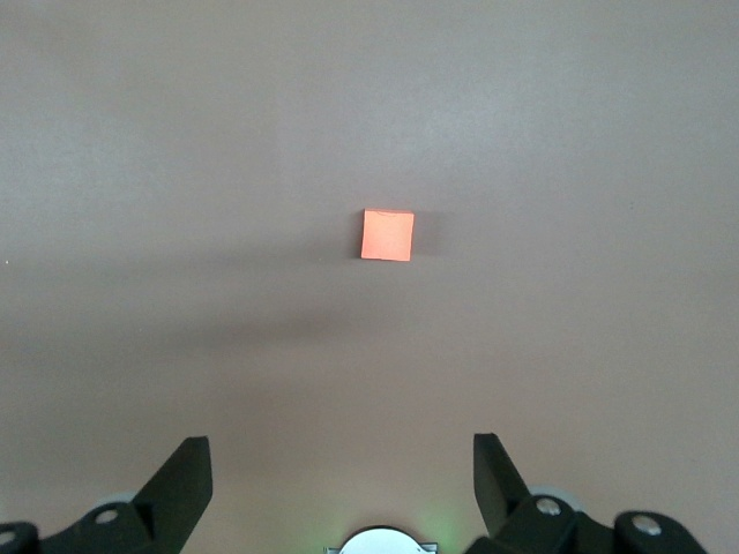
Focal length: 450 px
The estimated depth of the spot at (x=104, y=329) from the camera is 0.663 meters.
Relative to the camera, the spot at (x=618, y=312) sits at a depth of 0.637 meters.
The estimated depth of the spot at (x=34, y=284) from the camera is 0.651 meters.
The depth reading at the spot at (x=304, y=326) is 0.655 meters.
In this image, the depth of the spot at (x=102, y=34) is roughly 0.575 meters.
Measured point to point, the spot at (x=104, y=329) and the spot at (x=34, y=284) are 0.119 meters apart.
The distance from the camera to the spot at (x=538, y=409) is 0.673 meters.
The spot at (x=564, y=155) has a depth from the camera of 0.593 meters.
